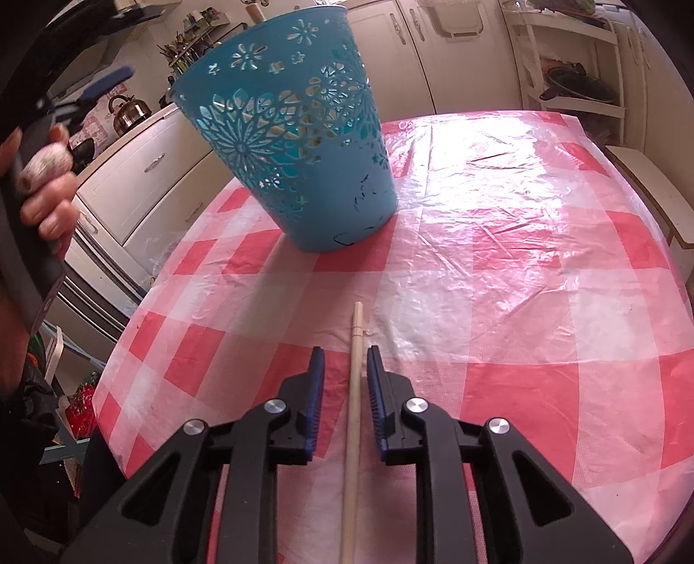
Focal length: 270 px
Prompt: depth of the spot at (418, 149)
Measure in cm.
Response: 25.1 cm

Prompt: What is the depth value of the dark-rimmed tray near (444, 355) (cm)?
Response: not in this picture

